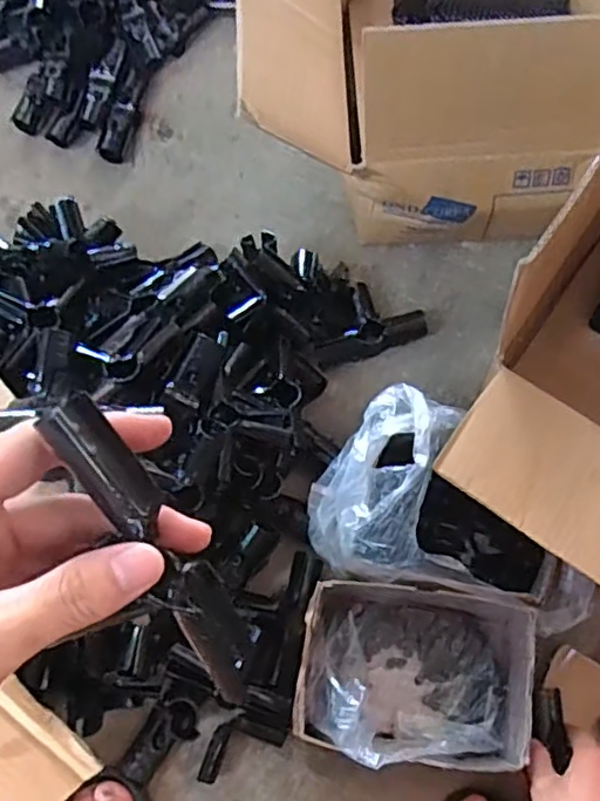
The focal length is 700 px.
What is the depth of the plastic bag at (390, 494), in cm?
66.9
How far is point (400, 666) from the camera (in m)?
0.60
